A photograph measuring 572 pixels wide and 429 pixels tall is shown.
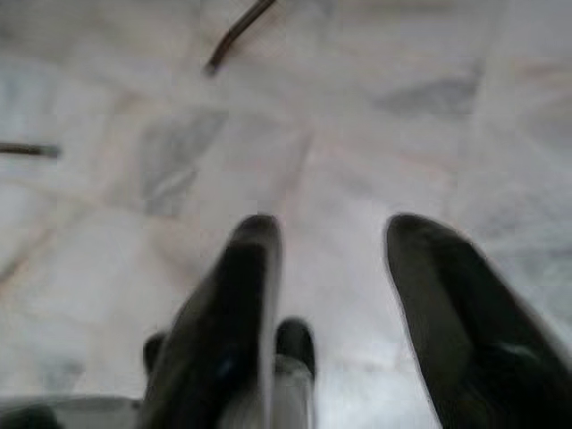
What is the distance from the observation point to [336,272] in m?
0.637

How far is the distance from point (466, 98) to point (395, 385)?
583 mm

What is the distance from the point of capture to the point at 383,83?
2.546 feet

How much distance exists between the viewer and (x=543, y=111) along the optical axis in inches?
29.39

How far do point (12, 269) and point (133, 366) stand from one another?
35.7 cm

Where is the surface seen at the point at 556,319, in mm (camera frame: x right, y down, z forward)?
(445, 178, 593)

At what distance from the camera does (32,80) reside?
83.9 cm

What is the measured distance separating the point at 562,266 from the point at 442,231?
2.275ft

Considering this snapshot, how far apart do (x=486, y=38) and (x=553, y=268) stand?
517 millimetres

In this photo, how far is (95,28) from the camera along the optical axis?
84.6 centimetres

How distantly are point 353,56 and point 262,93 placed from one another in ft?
0.721

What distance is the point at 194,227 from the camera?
0.697 meters

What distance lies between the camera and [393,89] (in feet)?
2.527

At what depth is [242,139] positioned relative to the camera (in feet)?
2.445

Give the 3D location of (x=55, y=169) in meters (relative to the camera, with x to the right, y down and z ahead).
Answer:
(-0.512, -0.094, 0.794)

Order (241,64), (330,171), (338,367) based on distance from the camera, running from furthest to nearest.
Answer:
(241,64), (330,171), (338,367)

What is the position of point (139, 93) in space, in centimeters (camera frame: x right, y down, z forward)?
(-32.8, -26.4, 80.2)

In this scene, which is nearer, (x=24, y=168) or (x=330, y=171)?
(x=330, y=171)

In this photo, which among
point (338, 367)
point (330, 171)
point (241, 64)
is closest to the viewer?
point (338, 367)

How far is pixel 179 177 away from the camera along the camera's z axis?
738 mm

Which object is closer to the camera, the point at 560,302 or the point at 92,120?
the point at 560,302

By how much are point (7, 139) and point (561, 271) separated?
3.797ft
